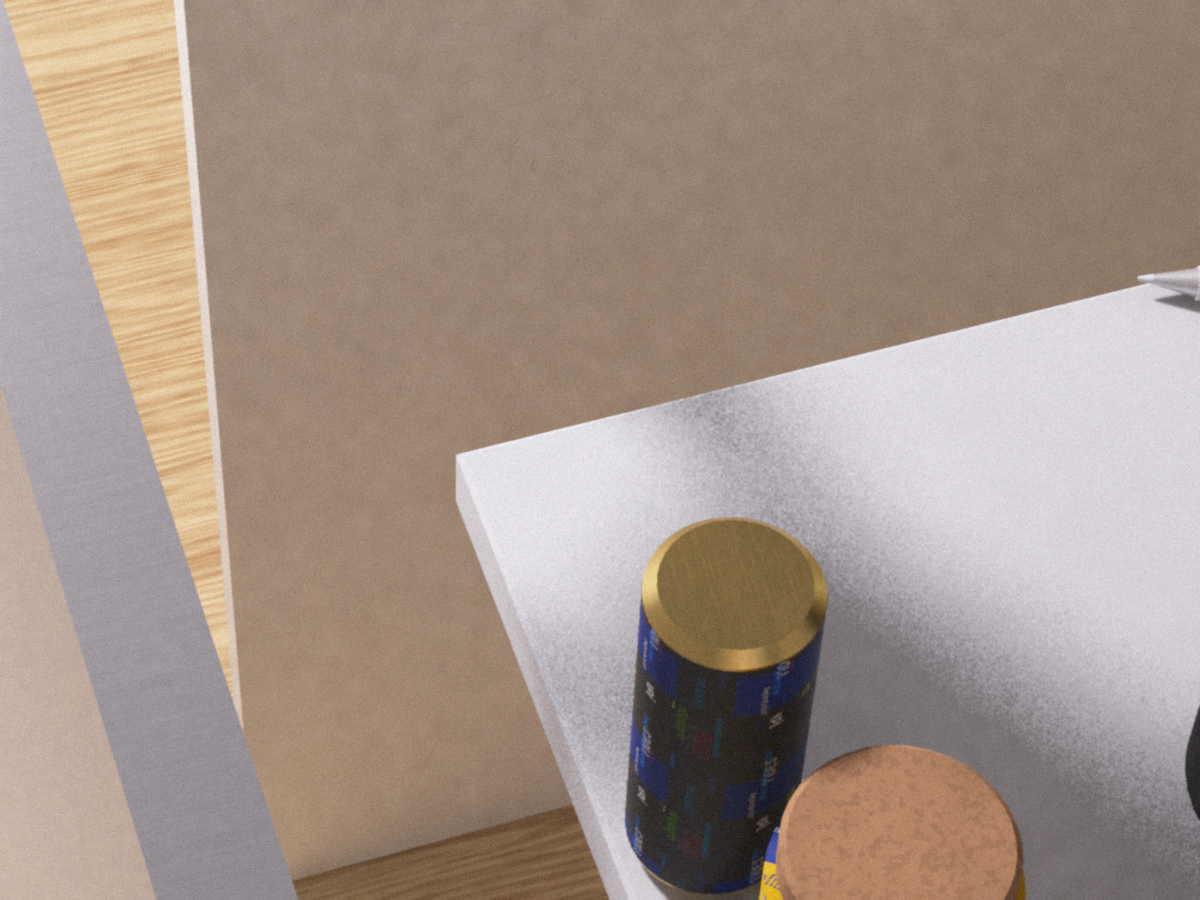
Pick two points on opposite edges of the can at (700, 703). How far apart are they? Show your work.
Physical size ~ 5.2 cm
Edges: (633, 699), (811, 712)
Size in pixels = sqrt((811 - 633)**2 + (712 - 699)**2) = 178 px
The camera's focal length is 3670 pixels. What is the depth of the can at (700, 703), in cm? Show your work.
Distance from the camera = focal length * physical size / size in pixels = 3670 * 5.2 / 178 = 107.2 cm
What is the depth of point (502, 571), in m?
1.208
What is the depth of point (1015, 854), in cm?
101.6
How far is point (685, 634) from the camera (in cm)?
103.2
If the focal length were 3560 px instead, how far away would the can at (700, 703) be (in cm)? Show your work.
Distance from the camera = focal length * physical size / size in pixels = 3560 * 5.2 / 178 = 104.0 cm
